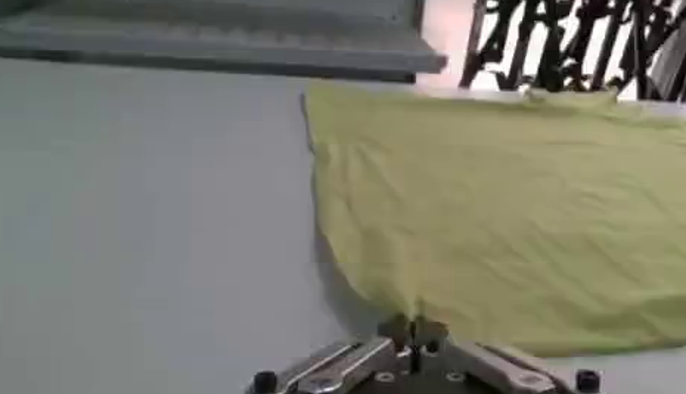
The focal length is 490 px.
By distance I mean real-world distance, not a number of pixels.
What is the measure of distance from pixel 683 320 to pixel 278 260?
23.4 centimetres

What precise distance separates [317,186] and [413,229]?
83mm

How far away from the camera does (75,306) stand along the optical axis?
0.804 ft

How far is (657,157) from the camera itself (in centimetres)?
48.3

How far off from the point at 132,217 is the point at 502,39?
48.63 inches

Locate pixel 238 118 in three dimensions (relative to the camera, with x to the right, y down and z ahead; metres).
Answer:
(-0.099, -0.075, 0.480)

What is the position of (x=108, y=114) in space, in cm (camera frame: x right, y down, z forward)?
(-21.3, -7.5, 46.4)

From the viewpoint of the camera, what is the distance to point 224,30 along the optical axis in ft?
3.590

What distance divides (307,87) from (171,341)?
15.52 inches

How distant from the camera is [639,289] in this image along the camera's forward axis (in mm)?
281

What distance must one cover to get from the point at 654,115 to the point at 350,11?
920 mm

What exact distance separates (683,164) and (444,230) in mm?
318

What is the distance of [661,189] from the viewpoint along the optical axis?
413mm

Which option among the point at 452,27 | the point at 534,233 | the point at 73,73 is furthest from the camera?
the point at 452,27

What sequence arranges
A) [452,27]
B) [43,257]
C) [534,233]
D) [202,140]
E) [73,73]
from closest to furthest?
[43,257] → [534,233] → [202,140] → [73,73] → [452,27]

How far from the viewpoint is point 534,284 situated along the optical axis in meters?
0.282

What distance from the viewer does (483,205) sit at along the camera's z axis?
0.363 metres

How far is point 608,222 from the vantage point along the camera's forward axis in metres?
0.354

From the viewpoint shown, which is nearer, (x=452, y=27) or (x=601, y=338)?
(x=601, y=338)

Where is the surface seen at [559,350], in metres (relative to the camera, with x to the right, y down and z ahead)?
(0.110, 0.078, 0.236)

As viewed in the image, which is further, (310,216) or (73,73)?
(73,73)

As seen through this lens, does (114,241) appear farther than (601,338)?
Yes

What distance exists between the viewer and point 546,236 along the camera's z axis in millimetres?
331
